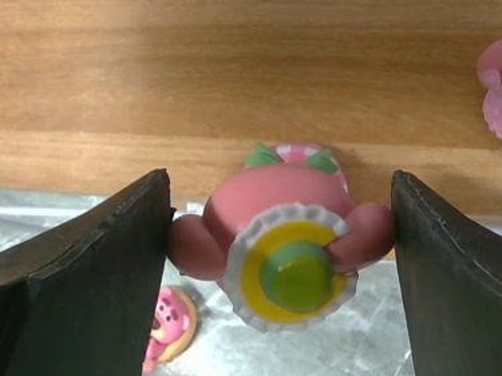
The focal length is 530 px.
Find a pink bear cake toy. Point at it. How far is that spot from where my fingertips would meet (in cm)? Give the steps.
Where the fingertips would meet: at (280, 184), depth ≈ 14.9 cm
Pink bear cake toy: at (281, 236), depth ≈ 12.1 cm
Forward = object depth - fingertip depth = 12.1 - 14.9 = -2.8 cm
Right of the fingertips ≈ 0.1 cm
Down from the fingertips ≈ 0.9 cm
Straight-line distance = √(forward² + right² + down²) = √((-2.8)² + 0.1² + 0.9²) = 2.9 cm
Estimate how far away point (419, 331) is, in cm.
11.1
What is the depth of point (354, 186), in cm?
17.6
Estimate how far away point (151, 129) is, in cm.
19.1
